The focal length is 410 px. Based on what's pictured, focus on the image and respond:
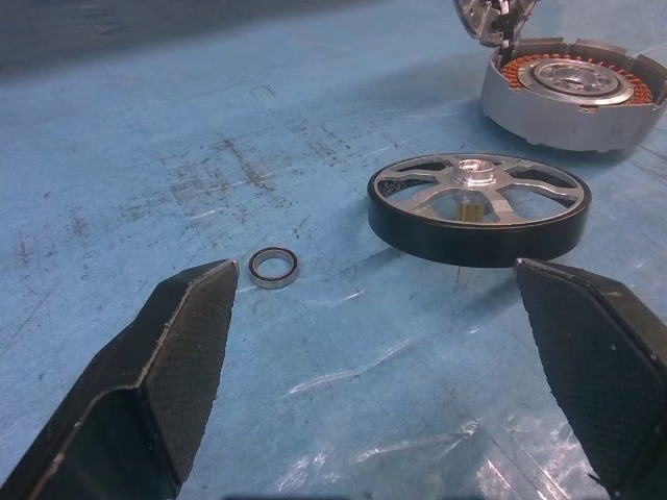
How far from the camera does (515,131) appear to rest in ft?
0.734

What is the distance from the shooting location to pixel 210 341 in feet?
0.279

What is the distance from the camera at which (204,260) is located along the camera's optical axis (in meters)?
0.174

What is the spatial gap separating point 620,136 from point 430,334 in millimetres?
152

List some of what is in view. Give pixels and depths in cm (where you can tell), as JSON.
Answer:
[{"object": "spoked rotor", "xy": [477, 205], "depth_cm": 15.1}, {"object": "small ring", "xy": [275, 266]}]

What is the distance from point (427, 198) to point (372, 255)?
36mm

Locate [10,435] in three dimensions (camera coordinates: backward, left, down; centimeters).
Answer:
(-12.5, 9.9, 5.8)

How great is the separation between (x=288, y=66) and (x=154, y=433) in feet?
0.994

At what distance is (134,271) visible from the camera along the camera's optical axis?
0.171 meters

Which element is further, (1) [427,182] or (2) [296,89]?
(2) [296,89]

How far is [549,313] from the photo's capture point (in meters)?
0.085

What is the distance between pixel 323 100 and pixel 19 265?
19.4 centimetres

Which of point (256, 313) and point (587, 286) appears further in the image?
point (256, 313)

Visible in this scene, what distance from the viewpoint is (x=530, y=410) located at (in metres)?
0.126

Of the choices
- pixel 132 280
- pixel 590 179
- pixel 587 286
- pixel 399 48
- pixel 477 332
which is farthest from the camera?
pixel 399 48

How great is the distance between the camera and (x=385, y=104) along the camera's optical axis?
0.266 metres

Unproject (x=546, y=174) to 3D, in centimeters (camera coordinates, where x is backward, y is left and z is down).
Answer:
(-17.4, -9.1, -3.2)

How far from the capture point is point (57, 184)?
0.713 feet
